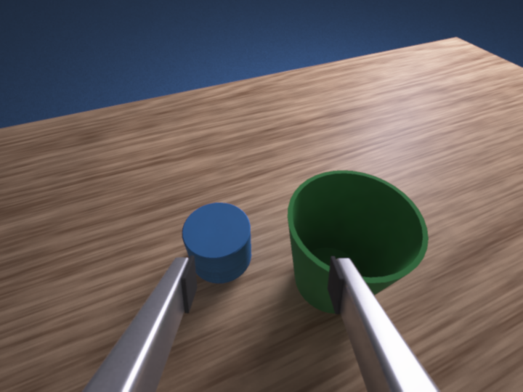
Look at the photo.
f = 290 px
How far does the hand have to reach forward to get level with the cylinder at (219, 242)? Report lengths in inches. 3.4 inches.
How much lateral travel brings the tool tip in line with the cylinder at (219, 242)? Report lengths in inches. 1.2 inches to the left.
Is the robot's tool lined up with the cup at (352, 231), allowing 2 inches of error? No.
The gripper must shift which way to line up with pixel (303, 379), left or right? Right.
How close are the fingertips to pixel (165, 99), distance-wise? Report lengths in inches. 14.4 inches.
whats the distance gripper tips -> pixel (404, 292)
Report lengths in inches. 6.5 inches.
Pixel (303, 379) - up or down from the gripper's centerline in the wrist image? Down.
